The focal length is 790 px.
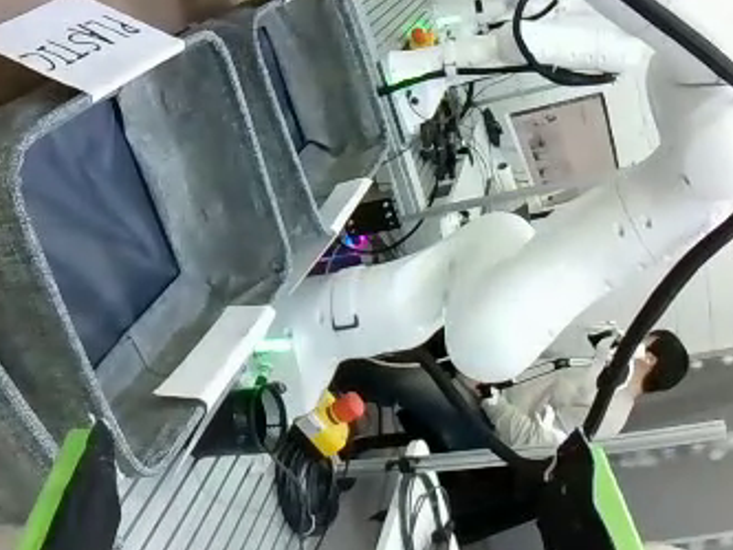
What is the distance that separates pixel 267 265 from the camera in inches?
27.81

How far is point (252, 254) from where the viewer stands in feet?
2.31

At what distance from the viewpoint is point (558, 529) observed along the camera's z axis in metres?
0.13

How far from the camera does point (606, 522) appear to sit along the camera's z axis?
0.11 meters

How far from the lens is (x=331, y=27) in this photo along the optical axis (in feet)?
3.00

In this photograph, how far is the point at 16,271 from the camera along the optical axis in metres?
0.40
